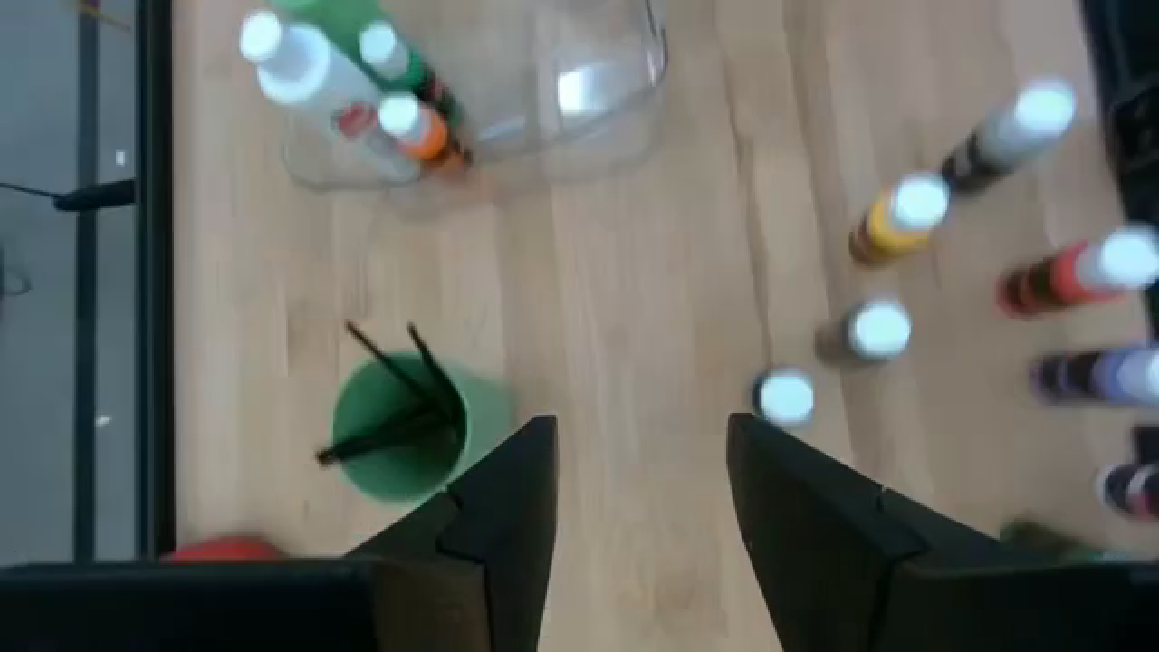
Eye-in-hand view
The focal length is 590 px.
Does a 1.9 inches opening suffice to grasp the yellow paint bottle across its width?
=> Yes.
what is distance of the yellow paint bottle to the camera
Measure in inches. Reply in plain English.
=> 12.4 inches, roughly.
